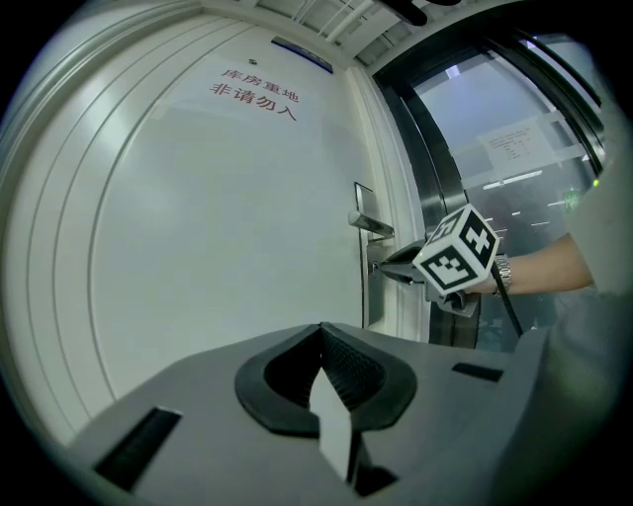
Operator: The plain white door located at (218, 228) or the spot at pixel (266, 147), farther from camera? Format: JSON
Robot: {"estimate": "spot at pixel (266, 147)"}
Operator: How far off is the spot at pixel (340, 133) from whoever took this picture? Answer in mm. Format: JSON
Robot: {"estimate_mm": 328}
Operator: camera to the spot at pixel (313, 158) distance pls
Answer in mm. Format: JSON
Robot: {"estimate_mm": 264}
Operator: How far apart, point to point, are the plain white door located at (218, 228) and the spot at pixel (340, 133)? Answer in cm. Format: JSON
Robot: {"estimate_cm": 37.5}
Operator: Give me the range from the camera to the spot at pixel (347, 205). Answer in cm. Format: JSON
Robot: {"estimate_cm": 30.2}
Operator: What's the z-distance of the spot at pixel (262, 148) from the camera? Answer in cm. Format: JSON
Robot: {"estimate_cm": 20.6}
